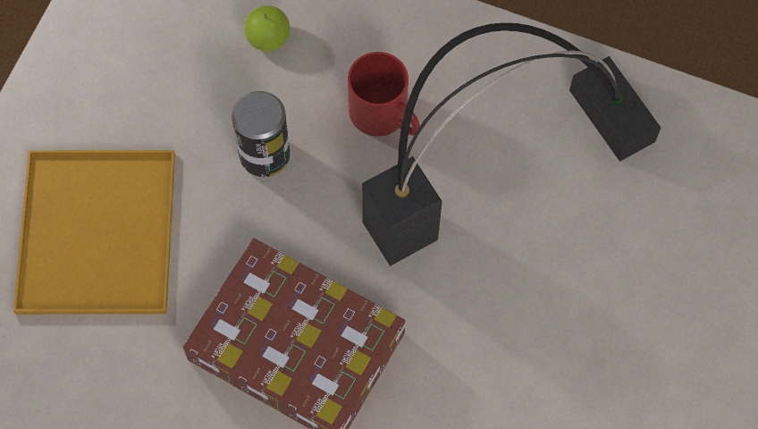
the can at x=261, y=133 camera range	1.9 meters
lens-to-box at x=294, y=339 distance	1.8 meters
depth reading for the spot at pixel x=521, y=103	2.0 meters
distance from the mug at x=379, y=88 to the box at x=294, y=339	0.4 meters
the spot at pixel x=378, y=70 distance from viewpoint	2.0 meters
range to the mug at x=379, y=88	2.0 meters
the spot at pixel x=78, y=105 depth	2.0 meters
